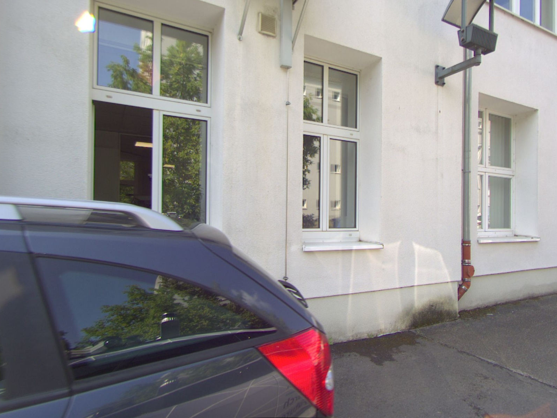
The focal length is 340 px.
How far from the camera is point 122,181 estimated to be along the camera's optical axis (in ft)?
9.57

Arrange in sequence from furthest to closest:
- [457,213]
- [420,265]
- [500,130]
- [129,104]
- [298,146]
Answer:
[500,130] → [457,213] → [420,265] → [298,146] → [129,104]

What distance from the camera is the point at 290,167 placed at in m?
3.74

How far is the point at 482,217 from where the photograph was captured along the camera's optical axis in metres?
5.50

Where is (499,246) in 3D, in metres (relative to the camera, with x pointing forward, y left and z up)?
(5.76, -3.79, -0.61)

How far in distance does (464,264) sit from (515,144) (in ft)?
12.0

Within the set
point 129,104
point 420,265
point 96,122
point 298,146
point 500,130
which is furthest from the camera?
point 500,130

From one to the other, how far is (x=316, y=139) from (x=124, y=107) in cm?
199

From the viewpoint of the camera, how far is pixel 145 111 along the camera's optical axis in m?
3.07

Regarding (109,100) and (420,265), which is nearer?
(109,100)

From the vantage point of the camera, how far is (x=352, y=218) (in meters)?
4.12

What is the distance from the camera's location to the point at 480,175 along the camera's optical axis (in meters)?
5.30

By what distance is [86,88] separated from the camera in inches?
111

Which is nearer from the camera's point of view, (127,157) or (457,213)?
(127,157)

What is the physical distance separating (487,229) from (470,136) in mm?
1452

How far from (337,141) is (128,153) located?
2252mm

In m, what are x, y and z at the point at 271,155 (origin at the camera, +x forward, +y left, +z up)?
(4.07, 0.08, 0.61)

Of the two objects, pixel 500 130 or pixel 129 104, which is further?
pixel 500 130

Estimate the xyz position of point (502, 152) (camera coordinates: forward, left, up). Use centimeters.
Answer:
(698, -464, 113)

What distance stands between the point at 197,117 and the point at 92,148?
1.19 m

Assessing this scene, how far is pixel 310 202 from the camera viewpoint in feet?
12.7

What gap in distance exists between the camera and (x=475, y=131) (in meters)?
5.24

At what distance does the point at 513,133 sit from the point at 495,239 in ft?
8.94
